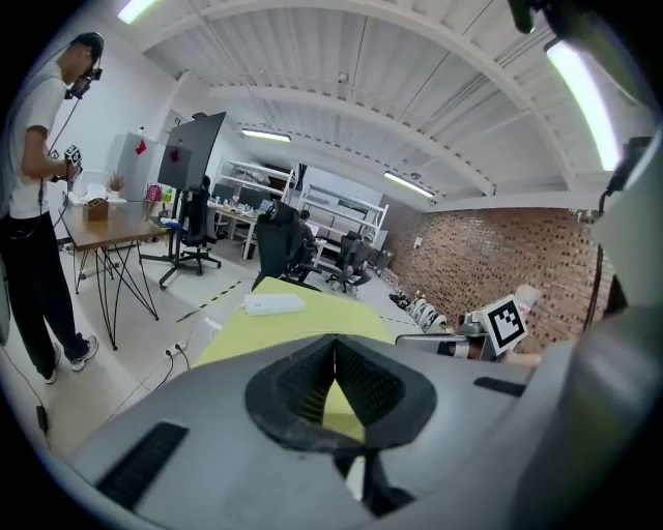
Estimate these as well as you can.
(1) Which object lies further away from the lens, the surface at x=461, y=238 or the power strip @ x=274, y=303?
A: the power strip @ x=274, y=303
B: the surface at x=461, y=238
Solution: B
(2) Am I right that the surface at x=346, y=125 is closer to the camera than the surface at x=241, y=310, or not?
A: No
B: Yes
Solution: A
(3) Tell me the distance from the viewpoint to the surface at x=332, y=305.
A: 0.5 m
B: 0.7 m
Solution: B
(4) Which of the surface at x=303, y=312 and the surface at x=399, y=157 is at the greater distance from the camera?
A: the surface at x=399, y=157
B: the surface at x=303, y=312
Solution: A
(5) I want to know how far the surface at x=241, y=310 is from the power strip @ x=274, y=303.
A: 0.2 m
B: 0.1 m
Solution: B
(6) Depth estimate for the surface at x=418, y=307, please.
A: 1.4 m
B: 2.8 m
C: 0.7 m
Solution: B
(7) how far apart the surface at x=461, y=238 and the surface at x=399, y=157
A: 0.9 m
B: 2.0 m
C: 1.4 m
D: 0.6 m
Solution: B
